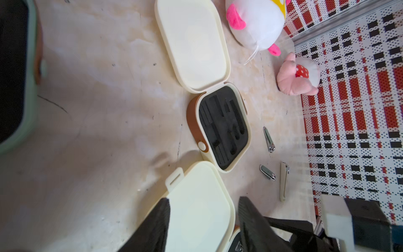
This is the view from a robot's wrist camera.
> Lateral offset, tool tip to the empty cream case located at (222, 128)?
That's 0.028 m right.
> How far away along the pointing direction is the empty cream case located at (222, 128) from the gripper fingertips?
Still 0.112 m.
